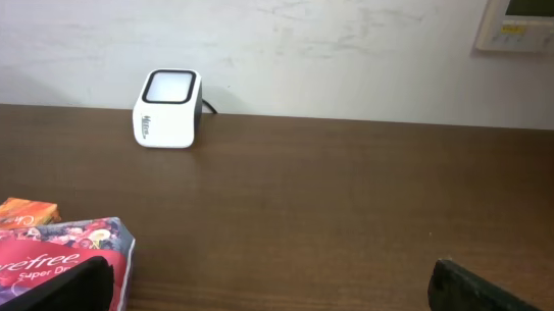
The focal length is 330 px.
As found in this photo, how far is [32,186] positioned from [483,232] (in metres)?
0.54

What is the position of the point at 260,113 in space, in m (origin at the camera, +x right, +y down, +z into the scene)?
(-0.032, -0.080, 0.634)

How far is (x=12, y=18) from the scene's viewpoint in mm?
552

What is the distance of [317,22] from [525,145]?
41.3cm

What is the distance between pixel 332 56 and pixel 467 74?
0.24m

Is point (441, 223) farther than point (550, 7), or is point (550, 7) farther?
point (550, 7)

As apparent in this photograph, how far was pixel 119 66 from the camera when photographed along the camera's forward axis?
1.942ft

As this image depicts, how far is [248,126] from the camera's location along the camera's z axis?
0.58 m

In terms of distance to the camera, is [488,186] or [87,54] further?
[87,54]

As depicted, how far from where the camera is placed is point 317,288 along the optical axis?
0.30 meters

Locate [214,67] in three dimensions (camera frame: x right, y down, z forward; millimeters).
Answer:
(-112, -158, 591)

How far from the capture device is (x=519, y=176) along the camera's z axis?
1.573 ft

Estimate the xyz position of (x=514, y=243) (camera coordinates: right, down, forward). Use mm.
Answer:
(255, 94, 358)

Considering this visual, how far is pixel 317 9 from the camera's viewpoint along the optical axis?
54.1 cm

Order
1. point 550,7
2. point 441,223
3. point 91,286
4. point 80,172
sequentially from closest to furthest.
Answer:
point 91,286, point 441,223, point 80,172, point 550,7

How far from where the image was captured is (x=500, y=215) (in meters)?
0.40

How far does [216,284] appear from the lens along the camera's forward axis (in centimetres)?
29.2

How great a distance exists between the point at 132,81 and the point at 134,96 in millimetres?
30

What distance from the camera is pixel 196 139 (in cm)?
53.4

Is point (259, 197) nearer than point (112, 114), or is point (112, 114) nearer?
point (259, 197)

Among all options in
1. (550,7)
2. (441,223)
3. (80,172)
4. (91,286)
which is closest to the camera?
(91,286)

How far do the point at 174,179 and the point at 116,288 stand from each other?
0.21 meters
